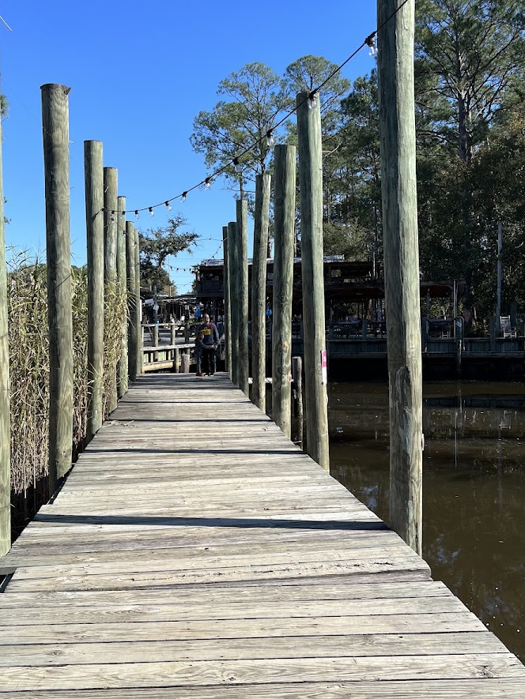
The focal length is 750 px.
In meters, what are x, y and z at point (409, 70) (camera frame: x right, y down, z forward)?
(0.82, -1.57, 4.26)

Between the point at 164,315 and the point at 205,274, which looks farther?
the point at 164,315

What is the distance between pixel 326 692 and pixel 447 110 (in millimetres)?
38246

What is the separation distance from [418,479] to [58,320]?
3145mm

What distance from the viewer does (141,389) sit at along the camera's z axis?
12.8 meters

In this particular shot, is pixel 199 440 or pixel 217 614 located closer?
pixel 217 614

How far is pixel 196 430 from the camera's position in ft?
26.4

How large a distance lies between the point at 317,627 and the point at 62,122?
4597 mm

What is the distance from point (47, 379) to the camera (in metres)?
7.40

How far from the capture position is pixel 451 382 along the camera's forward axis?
26.7 m

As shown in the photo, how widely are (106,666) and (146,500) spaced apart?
238cm

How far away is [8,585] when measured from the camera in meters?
3.38

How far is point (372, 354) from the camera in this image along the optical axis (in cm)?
2698

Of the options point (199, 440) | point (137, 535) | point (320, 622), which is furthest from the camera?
point (199, 440)

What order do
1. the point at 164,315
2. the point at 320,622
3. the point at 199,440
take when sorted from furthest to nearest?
the point at 164,315, the point at 199,440, the point at 320,622

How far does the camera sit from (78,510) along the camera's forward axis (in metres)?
4.64

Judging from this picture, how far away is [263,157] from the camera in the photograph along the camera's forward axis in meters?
39.9

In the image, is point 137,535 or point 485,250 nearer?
point 137,535

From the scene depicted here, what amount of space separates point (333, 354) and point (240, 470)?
21.6 metres

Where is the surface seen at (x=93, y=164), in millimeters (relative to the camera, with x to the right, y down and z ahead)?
(-1853, -2028, 8186)

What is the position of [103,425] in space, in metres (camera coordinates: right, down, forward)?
(-1.82, 0.87, 8.49)

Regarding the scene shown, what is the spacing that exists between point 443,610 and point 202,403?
307 inches

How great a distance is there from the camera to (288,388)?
31.3ft
